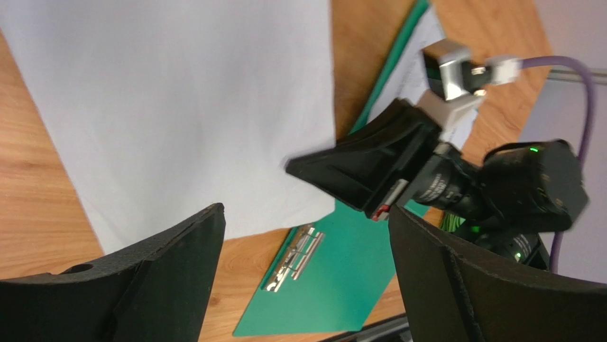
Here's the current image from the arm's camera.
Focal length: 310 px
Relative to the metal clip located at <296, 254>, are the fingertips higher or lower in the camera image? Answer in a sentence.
The fingertips are higher in the camera image.
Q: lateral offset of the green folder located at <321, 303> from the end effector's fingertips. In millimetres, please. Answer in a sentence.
To line the gripper up with the green folder located at <321, 303>, it needs to move 22 millimetres to the right.
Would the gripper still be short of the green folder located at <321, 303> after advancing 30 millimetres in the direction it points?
yes
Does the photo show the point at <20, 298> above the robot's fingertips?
No.
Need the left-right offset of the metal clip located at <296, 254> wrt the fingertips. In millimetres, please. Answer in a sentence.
In the left-right direction, the metal clip located at <296, 254> is displaced from the claw by 16 millimetres to the left.
